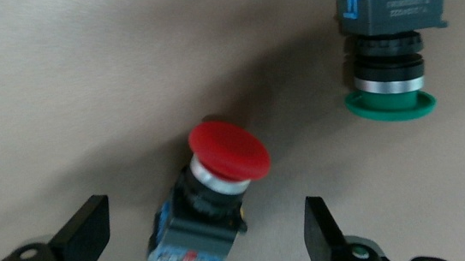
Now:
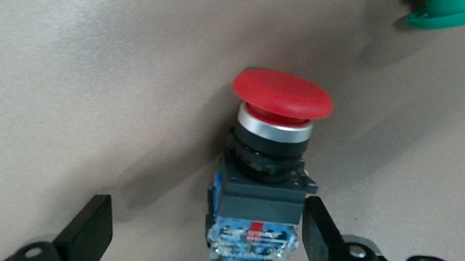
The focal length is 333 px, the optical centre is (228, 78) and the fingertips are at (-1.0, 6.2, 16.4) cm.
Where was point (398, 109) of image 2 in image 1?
[328, 167]
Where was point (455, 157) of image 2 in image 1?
[368, 210]
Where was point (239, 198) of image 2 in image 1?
[179, 232]
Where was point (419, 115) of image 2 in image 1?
[344, 174]
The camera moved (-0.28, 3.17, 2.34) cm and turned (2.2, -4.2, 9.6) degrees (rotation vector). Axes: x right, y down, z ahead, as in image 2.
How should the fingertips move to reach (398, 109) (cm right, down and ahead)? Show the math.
In image 1: (328, 167)
Lens distortion: small
Corrected for the turn = (328, 167) rotated by (-2.2, 4.2, -9.6) degrees = (372, 163)
Parallax in y = 163 − 109 = 54 px
Pixels from centre = 163 − 78 = 85 px
Depth = (focal length × move down − pixels from centre × move ahead) ÷ parallax = (333 × 3.17 − 85 × 2.34) ÷ 54 = (1055.61 − 198.9) ÷ 54 = 856.71 ÷ 54 = 15.9 cm
Right of the camera = (x − centre x) × depth ÷ focal length = (398 − 228) × 15.9 ÷ 333 = 8.1 cm
Down from the camera = (y − centre y) × depth ÷ focal length = (109 − 78) × 15.9 ÷ 333 = 1.5 cm
From the fingertips = (right, down, depth) − fingertips = (8.1, 1.5, 15.9) − (-1.0, 6.2, 16.4) = (9.1, -4.7, -0.5) cm
Is that point where the fingertips would close? no
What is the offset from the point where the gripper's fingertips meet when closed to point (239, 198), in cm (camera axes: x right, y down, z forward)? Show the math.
In image 1: (179, 232)
Lens distortion: small
Corrected for the turn = (179, 232) rotated by (-2.2, 4.2, -9.6) degrees = (231, 251)
Parallax in y = 251 − 198 = 53 px
Pixels from centre = 251 − 78 = 173 px
Depth = (focal length × move down − pixels from centre × move ahead) ÷ parallax = (333 × 3.17 − 173 × 2.34) ÷ 53 = (1055.61 − 404.82) ÷ 53 = 650.79 ÷ 53 = 12.3 cm
Right of the camera = (x − centre x) × depth ÷ focal length = (239 − 228) × 12.3 ÷ 333 = 0.4 cm
Down from the camera = (y − centre y) × depth ÷ focal length = (198 − 78) × 12.3 ÷ 333 = 4.4 cm
From the fingertips = (right, down, depth) − fingertips = (0.4, 4.4, 12.3) − (-1.0, 6.2, 16.4) = (1.4, -1.8, -4.1) cm
Is that point where the fingertips would close? no
